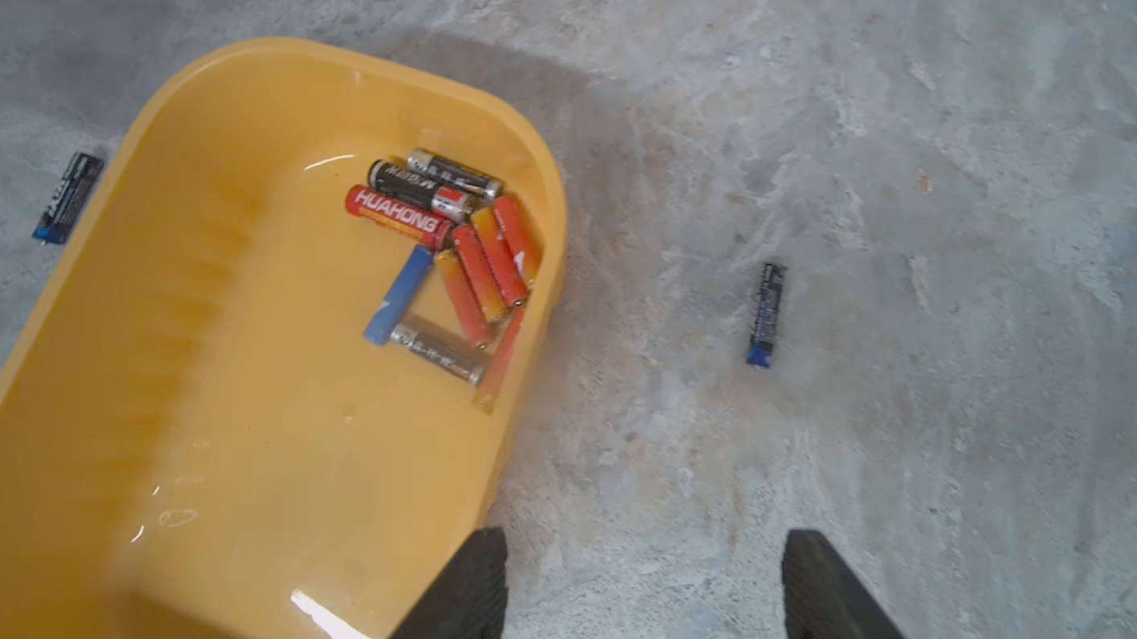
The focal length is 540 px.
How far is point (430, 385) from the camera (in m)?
0.237
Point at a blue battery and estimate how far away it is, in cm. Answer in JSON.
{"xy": [403, 291], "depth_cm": 24.0}
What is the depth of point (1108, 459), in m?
0.220
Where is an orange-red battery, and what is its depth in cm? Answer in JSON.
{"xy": [467, 305], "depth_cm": 23.6}
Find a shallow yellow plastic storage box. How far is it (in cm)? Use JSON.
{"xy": [221, 482], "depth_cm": 23.2}
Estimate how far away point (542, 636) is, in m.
0.214
